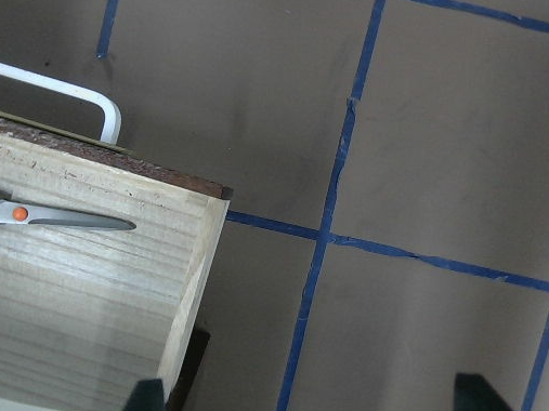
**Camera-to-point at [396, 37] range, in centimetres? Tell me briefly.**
About 47.5 cm.

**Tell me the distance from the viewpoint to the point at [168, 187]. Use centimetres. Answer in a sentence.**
The point at [168, 187] sits about 31.1 cm away.

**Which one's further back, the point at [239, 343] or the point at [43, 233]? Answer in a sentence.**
I'd go with the point at [239, 343].

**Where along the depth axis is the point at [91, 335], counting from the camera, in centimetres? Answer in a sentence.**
The camera is 37.0 cm from the point at [91, 335].

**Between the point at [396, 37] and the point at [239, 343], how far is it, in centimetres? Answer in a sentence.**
I'd say 33.1 cm.

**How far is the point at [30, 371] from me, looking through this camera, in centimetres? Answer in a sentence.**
It's about 37.0 cm away.

